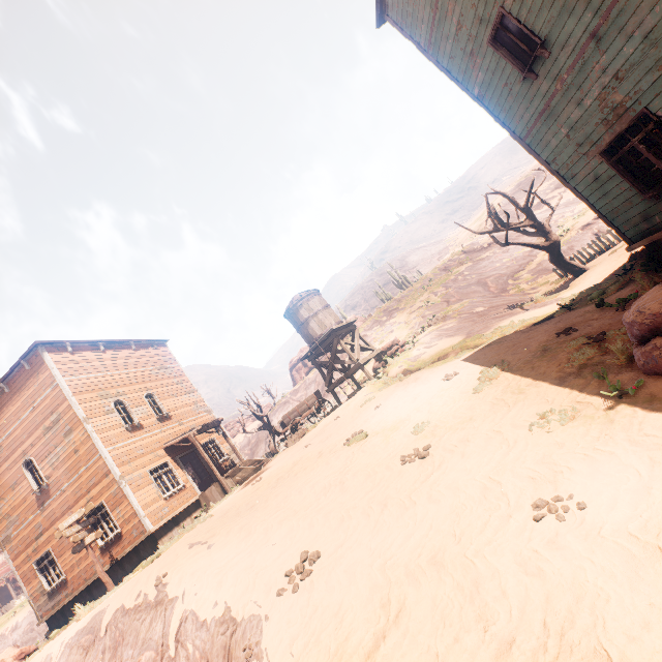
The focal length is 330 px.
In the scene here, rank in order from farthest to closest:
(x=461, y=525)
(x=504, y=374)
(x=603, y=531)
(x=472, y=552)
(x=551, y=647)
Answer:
(x=504, y=374)
(x=461, y=525)
(x=472, y=552)
(x=603, y=531)
(x=551, y=647)

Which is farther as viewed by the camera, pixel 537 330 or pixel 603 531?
pixel 537 330

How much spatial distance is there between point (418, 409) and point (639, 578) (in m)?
7.21

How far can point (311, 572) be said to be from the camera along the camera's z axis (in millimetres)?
5332

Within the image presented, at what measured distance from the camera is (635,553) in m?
2.84

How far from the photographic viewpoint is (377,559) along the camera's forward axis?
4.76 m

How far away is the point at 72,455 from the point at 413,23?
21.1 metres

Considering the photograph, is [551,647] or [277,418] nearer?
[551,647]

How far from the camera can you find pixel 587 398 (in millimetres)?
5301

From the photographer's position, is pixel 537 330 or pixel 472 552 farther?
pixel 537 330

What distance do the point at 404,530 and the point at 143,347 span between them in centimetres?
2113

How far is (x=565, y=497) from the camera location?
382 cm

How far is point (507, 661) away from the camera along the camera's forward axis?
2697 millimetres

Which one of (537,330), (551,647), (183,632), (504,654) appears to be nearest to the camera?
(551,647)

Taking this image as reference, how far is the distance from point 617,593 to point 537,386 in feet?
15.0

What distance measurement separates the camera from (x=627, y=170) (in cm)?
758

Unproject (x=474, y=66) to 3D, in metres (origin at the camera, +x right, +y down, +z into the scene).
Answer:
(3.90, -7.19, 9.01)

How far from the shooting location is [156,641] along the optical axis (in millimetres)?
6195

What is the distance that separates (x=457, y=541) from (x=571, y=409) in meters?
2.90

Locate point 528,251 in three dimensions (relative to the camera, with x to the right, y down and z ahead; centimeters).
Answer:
(1645, -660, 2762)

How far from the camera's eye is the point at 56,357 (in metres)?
16.0

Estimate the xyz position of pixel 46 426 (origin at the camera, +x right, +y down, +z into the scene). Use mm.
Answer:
(-13338, 4478, 15492)

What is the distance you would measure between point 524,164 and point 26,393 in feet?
295
